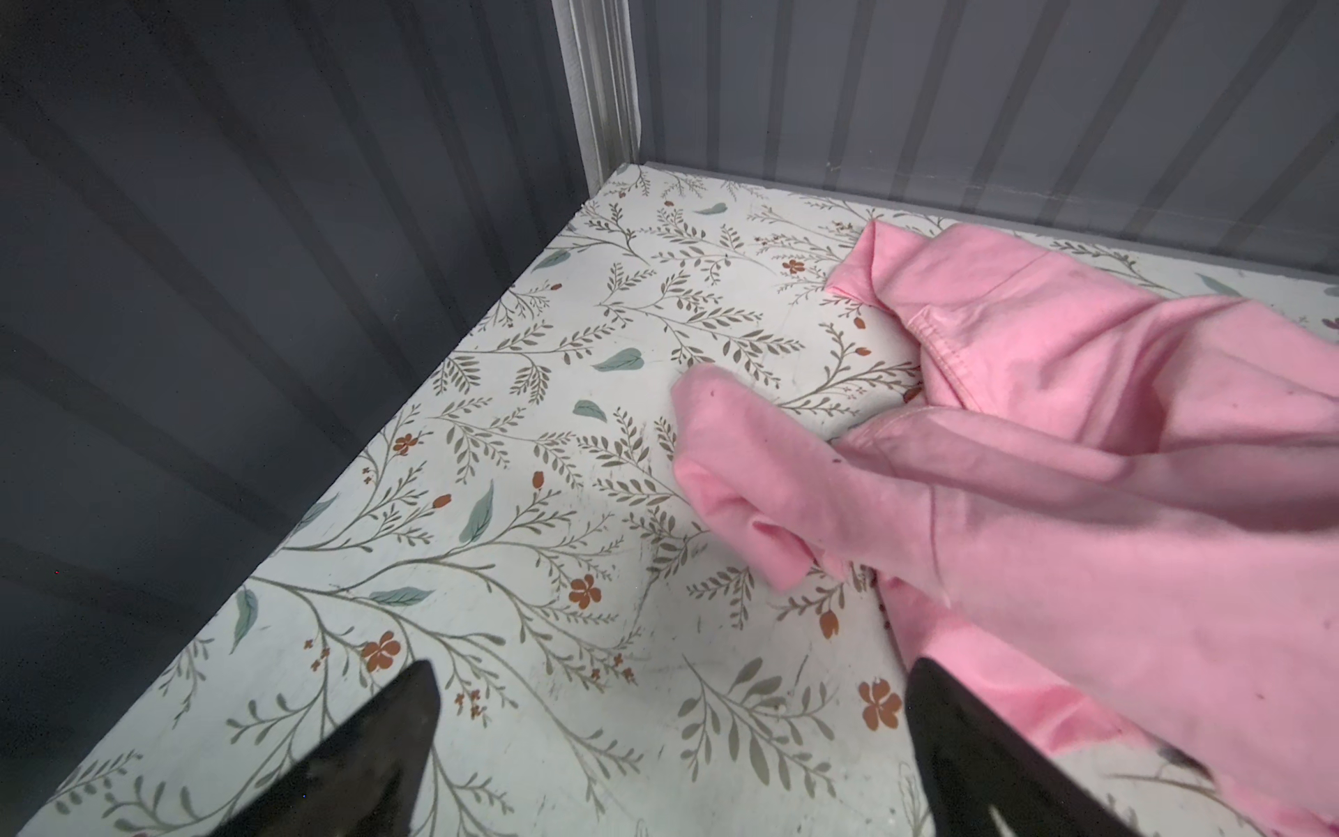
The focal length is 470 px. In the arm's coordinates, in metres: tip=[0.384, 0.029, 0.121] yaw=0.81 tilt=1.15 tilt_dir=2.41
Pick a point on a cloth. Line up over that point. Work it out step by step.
Cloth: at (1123, 579)
Going straight down, the gripper lands at: (684, 755)
Error right in the picture ~ 0.118 m
Error up in the picture ~ 0.025 m
Picture right, in the arm's axes = (cos(yaw), sin(yaw)) = (cos(0.81), sin(0.81)) = (0.689, 0.724)
Picture up, in the arm's axes = (-sin(yaw), cos(yaw)) = (-0.724, 0.689)
Move = error right * picture right + error up * picture up = 0.118 * (0.689, 0.724) + 0.025 * (-0.724, 0.689) = (0.063, 0.103) m
Goal = tip + move = (0.384, 0.029) + (0.063, 0.103) = (0.447, 0.132) m
Distance to move = sqrt(0.063**2 + 0.103**2) = 0.121 m
Lined up before the move (within 0.02 m)? 0.121 >= 0.02, so no
